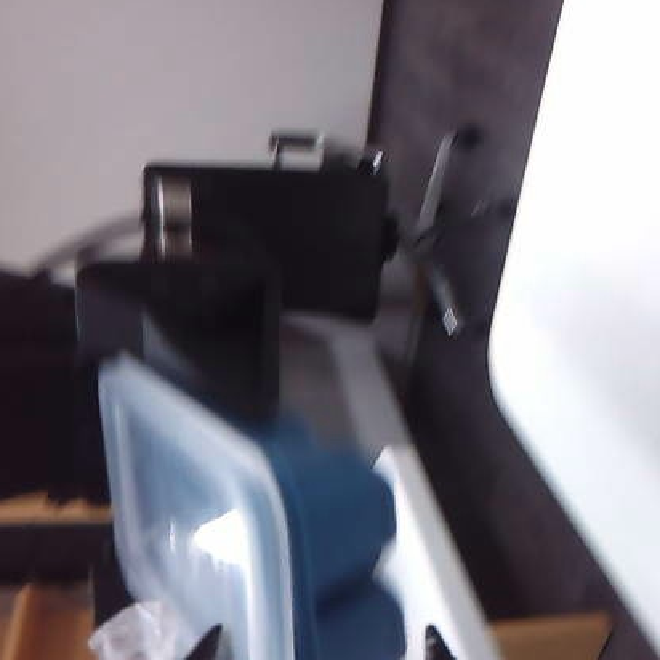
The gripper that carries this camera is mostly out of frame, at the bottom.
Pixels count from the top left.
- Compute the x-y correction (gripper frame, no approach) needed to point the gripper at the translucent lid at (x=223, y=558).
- left by 2.6 cm, down by 3.1 cm
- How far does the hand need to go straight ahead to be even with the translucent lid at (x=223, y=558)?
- about 4.1 cm
